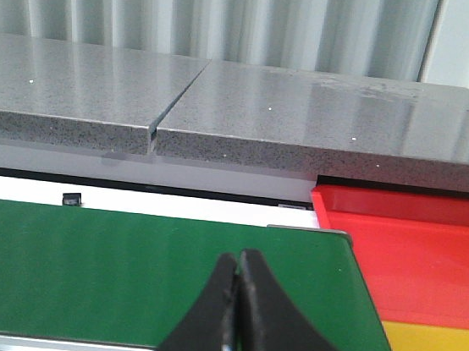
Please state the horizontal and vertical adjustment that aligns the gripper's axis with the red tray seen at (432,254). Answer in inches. right: 8.8 / down: 7.6
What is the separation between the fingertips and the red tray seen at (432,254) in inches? 17.4
